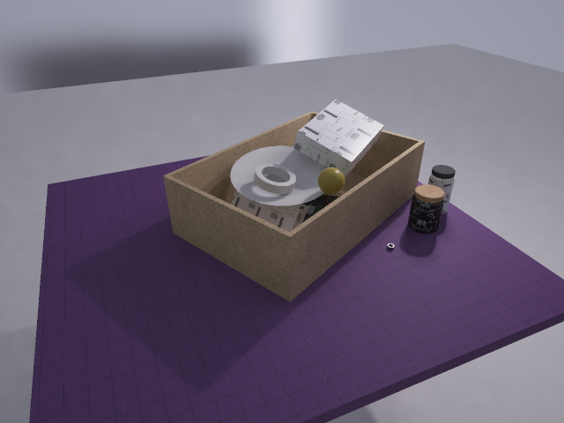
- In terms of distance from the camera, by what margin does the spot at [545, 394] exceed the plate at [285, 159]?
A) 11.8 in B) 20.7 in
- A)
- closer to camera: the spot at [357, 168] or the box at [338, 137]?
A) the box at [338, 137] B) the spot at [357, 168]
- A)
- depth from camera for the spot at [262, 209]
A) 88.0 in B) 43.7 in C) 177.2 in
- B)
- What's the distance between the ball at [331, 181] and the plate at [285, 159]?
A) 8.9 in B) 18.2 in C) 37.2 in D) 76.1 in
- A)
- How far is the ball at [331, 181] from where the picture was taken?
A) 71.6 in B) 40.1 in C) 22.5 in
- B)
